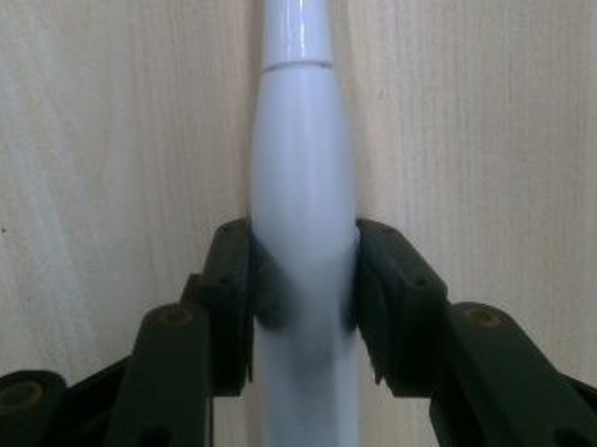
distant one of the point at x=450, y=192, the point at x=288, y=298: The point at x=450, y=192
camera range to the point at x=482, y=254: 11.8cm
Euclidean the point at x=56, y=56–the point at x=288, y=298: 8.2cm
